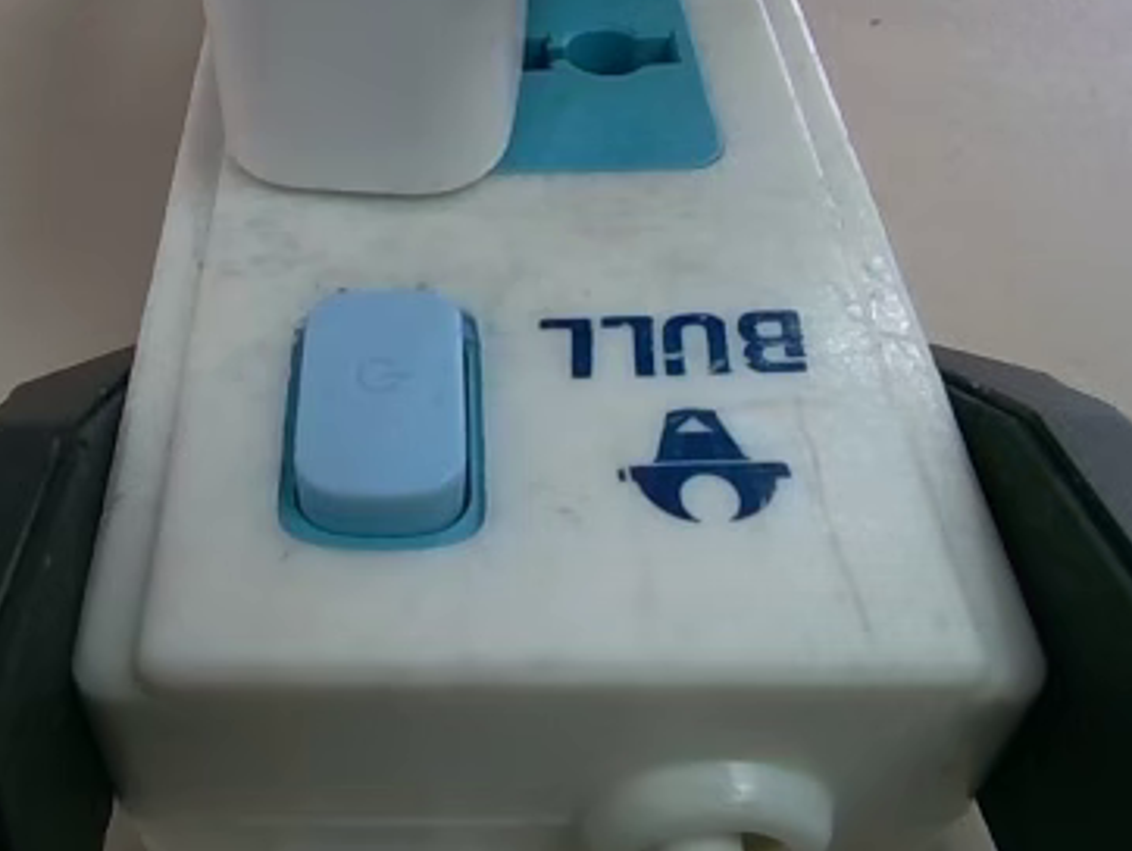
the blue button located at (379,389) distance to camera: 8 cm
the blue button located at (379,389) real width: 1 cm
